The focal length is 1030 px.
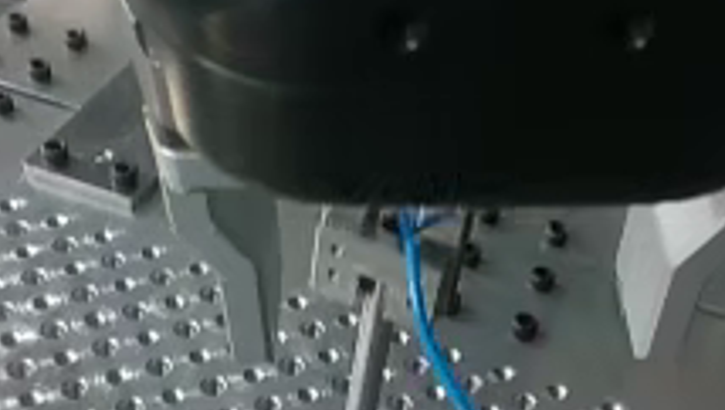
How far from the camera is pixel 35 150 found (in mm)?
434

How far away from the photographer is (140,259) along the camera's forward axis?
389 mm

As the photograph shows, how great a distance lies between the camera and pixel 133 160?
0.43 m

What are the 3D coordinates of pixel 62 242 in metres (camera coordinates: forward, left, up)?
(0.393, 0.114, -0.014)

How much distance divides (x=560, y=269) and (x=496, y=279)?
29 mm

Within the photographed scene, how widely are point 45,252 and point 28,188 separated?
39 millimetres

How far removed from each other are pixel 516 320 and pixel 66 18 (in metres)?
0.28

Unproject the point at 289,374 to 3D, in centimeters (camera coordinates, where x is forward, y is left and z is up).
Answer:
(35.8, 2.6, -6.0)

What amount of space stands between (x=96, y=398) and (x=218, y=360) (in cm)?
4.3

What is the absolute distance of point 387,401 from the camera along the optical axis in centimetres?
34.8

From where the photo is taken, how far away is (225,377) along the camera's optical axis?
34.8 cm

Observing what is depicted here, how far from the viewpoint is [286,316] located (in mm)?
374

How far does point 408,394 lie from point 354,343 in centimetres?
2.9

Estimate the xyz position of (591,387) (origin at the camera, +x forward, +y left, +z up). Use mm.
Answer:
(364, -82, -65)

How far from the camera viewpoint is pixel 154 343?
1.169 ft

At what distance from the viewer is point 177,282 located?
38.1cm

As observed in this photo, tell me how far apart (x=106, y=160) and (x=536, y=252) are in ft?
0.59

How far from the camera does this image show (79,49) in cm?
49.5
